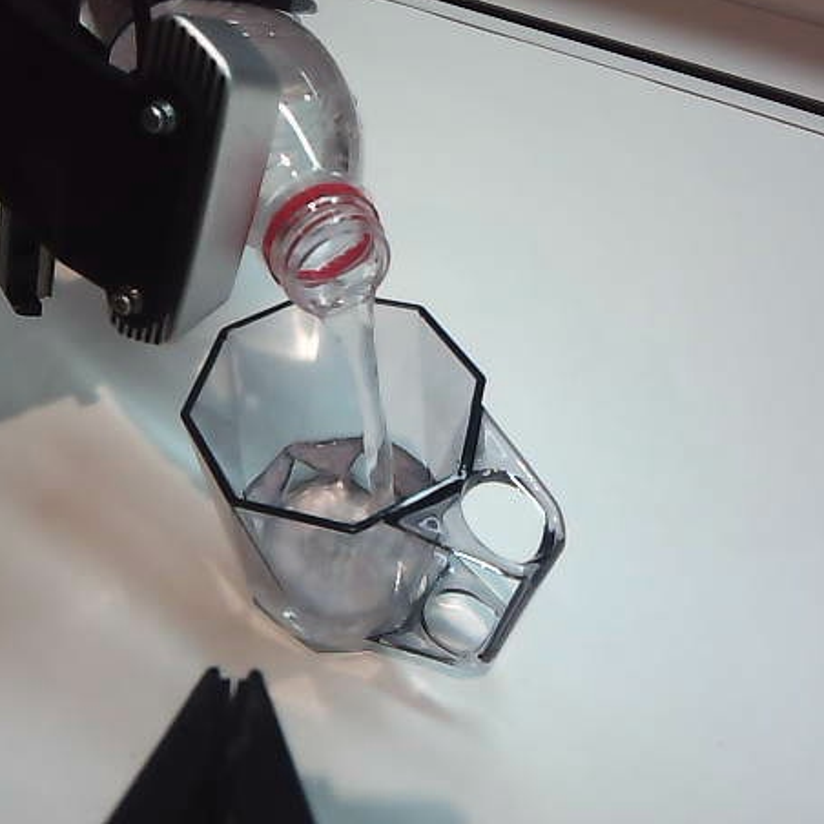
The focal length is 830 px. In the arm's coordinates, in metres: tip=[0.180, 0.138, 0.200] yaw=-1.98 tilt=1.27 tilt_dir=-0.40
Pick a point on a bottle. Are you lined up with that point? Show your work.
Bottle: at (318, 236)
Where the gripper would land, going straight down: below the picture
Offset right in the picture ≈ 0.006 m
Offset up in the picture ≈ 0.134 m
Picture right, in the arm's axes = (cos(yaw), sin(yaw)) = (cos(-1.98), sin(-1.98)) = (-0.398, -0.917)
Picture up, in the arm's axes = (-sin(yaw), cos(yaw)) = (0.917, -0.398)
Move = offset right × picture right + offset up × picture up = 0.006 × (-0.398, -0.917) + 0.134 × (0.917, -0.398) = (0.120, -0.059) m
New position = tip + move = (0.180, 0.138) + (0.120, -0.059) = (0.300, 0.079) m
Length of the move = √(0.120² + (-0.059)²) = 0.134 m
Lined up (within 0.02 m)? 0.134 ≥ 0.02, so no
